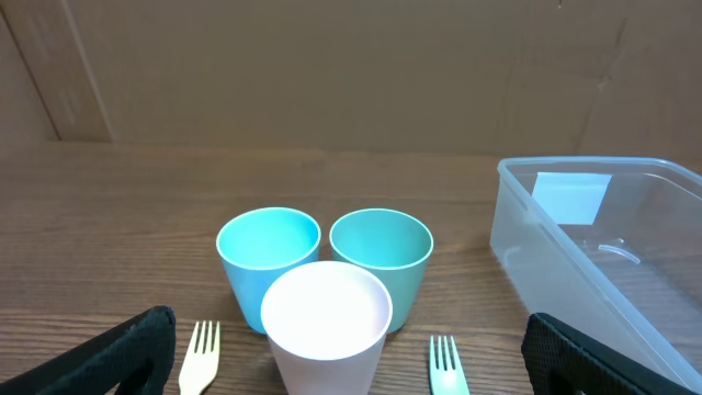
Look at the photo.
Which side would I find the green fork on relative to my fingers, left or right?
right
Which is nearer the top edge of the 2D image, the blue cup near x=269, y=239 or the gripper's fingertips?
the blue cup near x=269, y=239
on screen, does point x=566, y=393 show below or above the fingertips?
below
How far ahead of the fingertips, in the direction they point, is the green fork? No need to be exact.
4 in
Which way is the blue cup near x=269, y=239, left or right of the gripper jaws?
left
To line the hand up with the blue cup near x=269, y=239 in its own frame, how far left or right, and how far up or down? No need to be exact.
3 in left; 4 in down
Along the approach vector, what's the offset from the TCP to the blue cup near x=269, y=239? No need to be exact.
7 in
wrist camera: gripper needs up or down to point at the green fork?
down
